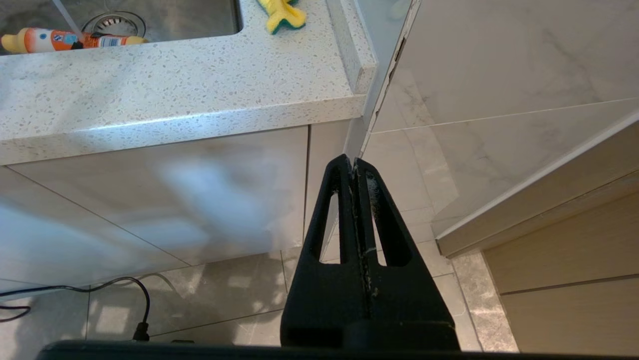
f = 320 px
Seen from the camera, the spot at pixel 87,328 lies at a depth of 1.033 metres.
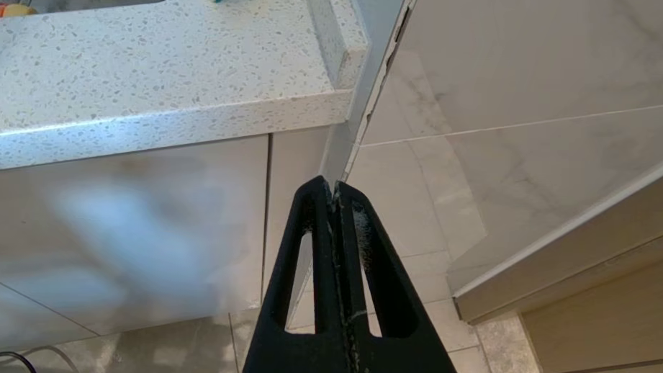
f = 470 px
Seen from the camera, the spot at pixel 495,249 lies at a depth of 0.814 metres.
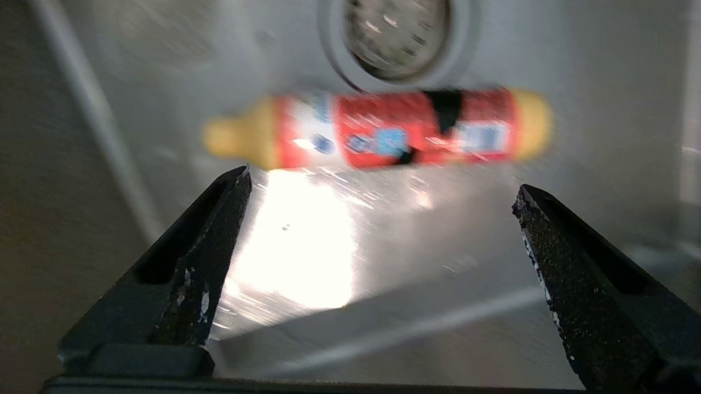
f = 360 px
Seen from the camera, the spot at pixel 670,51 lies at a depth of 0.305 metres.
